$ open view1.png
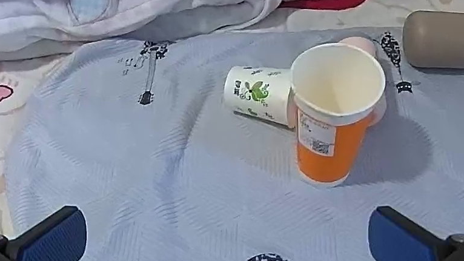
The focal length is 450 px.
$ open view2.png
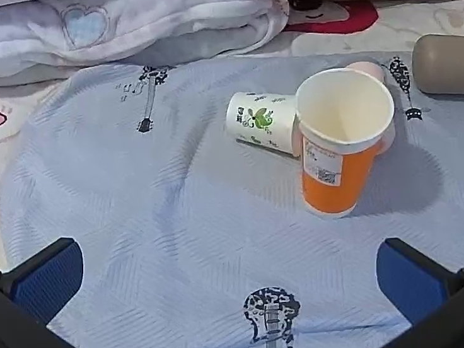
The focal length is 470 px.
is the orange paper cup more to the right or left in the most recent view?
Right
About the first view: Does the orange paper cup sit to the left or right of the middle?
Right
